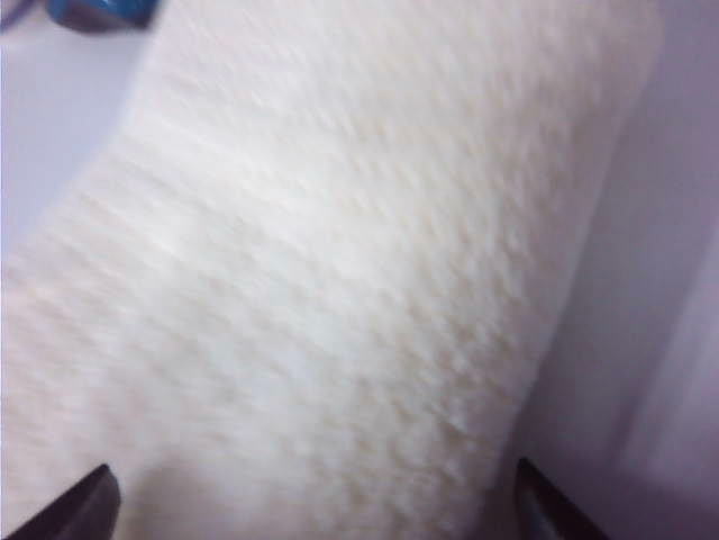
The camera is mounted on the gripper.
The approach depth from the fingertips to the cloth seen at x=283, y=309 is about 3.6 cm.
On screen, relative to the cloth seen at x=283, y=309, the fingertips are lower.
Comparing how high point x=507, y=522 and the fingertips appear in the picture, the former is lower.
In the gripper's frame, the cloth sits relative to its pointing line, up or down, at 1.0 cm up.
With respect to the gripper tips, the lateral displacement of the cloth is 1.2 cm left.
